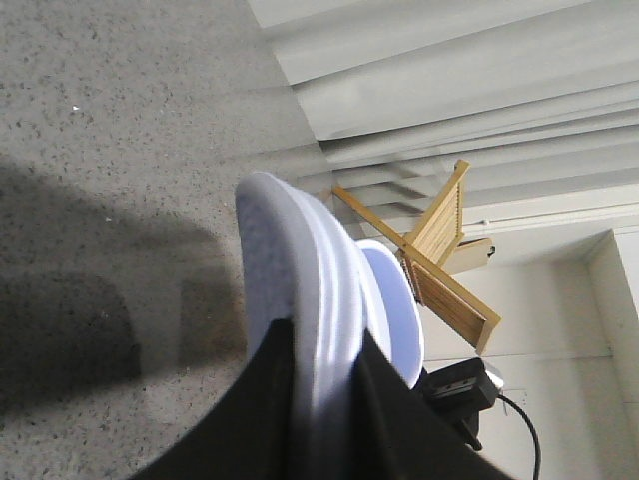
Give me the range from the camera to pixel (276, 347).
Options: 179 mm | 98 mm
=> 98 mm
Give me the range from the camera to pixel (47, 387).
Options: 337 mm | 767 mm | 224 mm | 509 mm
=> 224 mm
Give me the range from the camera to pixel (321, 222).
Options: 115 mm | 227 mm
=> 115 mm
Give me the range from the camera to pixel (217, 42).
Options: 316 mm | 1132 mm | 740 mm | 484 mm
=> 484 mm
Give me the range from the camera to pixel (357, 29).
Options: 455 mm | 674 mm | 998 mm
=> 674 mm
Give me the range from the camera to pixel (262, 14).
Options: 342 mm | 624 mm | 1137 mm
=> 624 mm
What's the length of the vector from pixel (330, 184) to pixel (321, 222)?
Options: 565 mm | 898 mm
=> 898 mm
